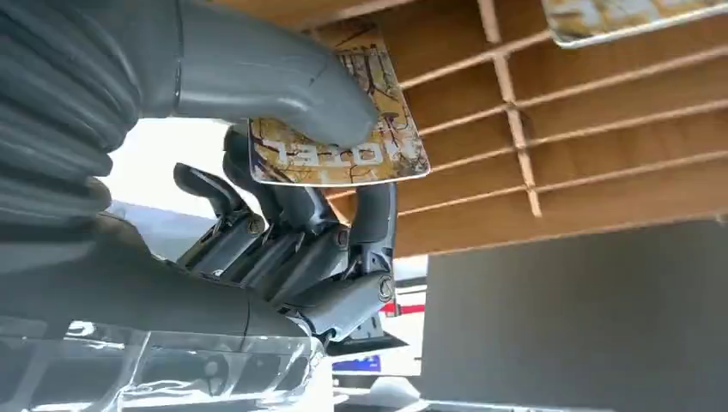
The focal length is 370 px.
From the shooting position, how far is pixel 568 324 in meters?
0.254

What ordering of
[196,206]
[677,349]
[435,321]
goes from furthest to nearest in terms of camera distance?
[196,206], [435,321], [677,349]

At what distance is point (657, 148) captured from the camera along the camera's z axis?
16.3 cm

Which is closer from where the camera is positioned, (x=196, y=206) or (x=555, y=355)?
(x=555, y=355)

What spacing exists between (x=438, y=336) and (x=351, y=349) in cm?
121.6

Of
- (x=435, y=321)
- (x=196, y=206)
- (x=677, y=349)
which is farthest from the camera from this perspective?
(x=196, y=206)

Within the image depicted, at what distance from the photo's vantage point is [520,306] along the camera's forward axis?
0.278 metres

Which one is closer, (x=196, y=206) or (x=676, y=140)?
(x=676, y=140)

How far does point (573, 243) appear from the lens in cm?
28.0

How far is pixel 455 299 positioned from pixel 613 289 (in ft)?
0.373

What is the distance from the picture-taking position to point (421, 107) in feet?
0.563

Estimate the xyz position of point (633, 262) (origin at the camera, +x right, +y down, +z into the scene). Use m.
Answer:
(0.183, 0.036, 0.250)

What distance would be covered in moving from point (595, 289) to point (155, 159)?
372 mm

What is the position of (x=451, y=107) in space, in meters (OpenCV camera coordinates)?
(0.039, -0.045, 0.166)

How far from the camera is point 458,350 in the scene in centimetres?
28.9

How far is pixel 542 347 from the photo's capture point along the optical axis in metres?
0.256

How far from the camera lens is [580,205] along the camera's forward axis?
193mm

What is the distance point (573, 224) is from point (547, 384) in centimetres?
11.9

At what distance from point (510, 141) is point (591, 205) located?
0.061 metres

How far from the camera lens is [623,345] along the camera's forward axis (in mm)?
230

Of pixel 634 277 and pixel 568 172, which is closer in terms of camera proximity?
pixel 568 172

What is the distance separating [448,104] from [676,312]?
196mm

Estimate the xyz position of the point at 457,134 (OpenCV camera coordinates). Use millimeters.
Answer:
(46, -37, 183)
